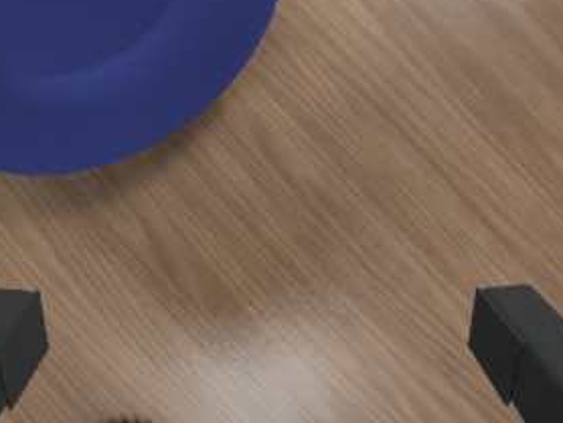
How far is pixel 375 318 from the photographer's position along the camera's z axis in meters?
0.231

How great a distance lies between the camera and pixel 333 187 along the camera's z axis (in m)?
0.233

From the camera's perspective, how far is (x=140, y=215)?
0.747ft

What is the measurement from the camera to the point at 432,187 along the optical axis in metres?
0.235

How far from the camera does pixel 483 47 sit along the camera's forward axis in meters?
0.240
